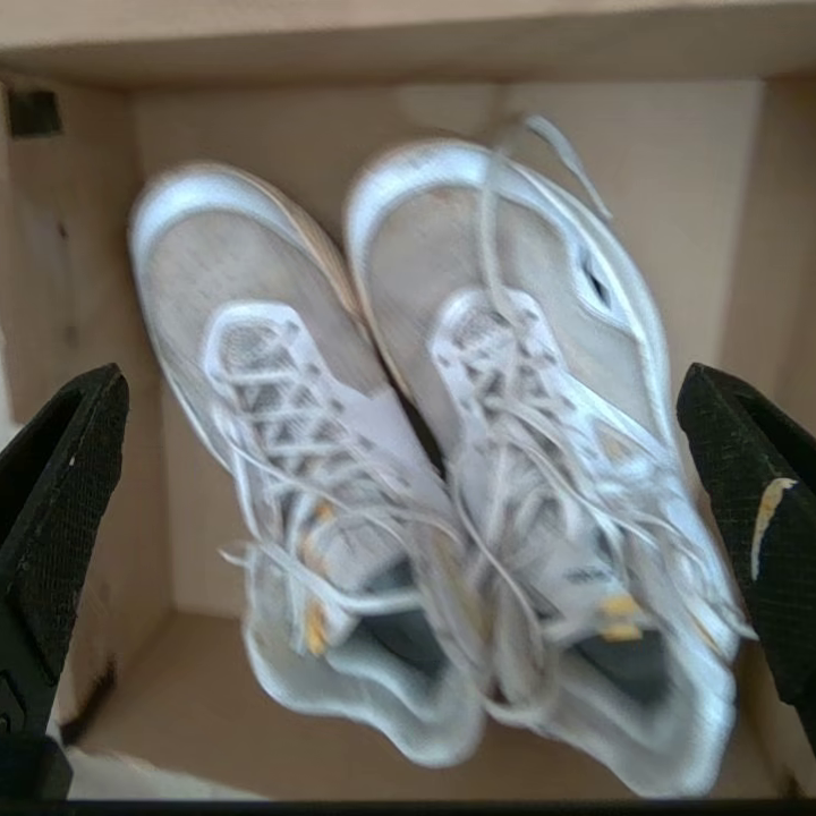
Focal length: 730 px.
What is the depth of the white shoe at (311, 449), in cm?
31.0
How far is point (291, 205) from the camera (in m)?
0.325
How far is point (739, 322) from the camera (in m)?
0.330
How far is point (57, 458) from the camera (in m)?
0.096
